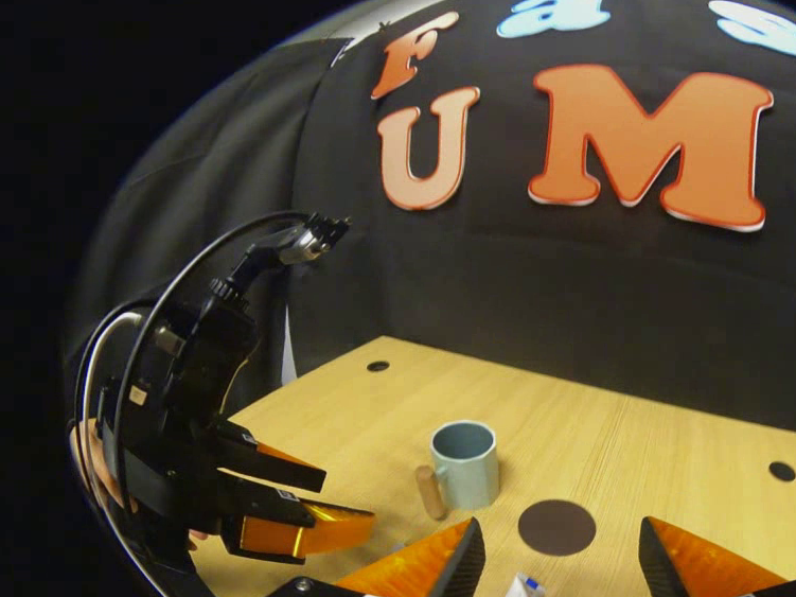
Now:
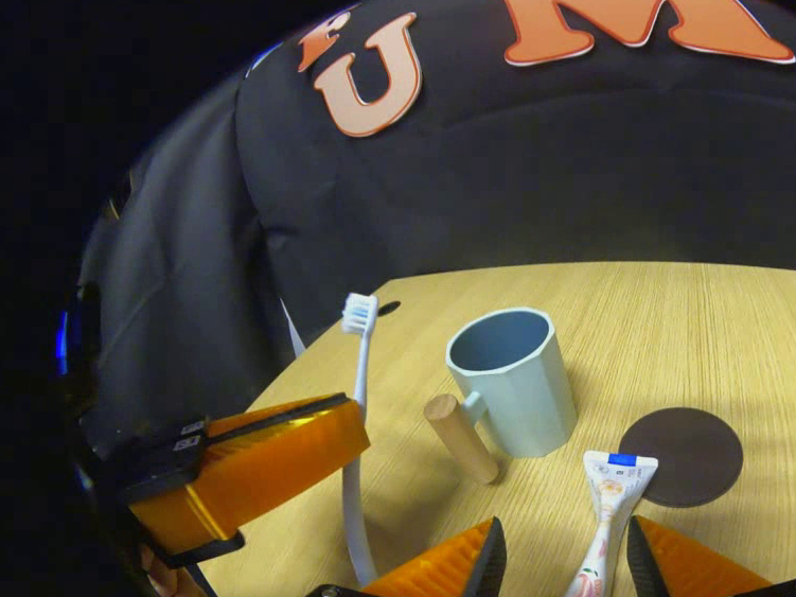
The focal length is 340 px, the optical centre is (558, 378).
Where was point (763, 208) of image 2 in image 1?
[685, 361]
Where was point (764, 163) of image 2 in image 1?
[695, 327]
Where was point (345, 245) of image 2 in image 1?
[355, 296]
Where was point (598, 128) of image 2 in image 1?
[580, 276]
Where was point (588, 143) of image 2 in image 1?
[569, 286]
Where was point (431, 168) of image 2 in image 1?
[448, 263]
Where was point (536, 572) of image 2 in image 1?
hidden
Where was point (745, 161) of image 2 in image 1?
[681, 323]
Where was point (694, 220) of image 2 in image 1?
[629, 362]
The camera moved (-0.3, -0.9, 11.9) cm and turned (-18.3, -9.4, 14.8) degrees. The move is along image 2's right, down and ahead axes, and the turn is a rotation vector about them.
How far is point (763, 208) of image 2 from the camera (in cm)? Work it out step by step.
Match in image 1: (685, 361)
Lens distortion: too large to triangulate
Estimated depth ≈ 29.3 cm
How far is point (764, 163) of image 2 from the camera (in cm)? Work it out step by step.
Match in image 1: (695, 327)
Lens distortion: too large to triangulate
Estimated depth ≈ 24.3 cm
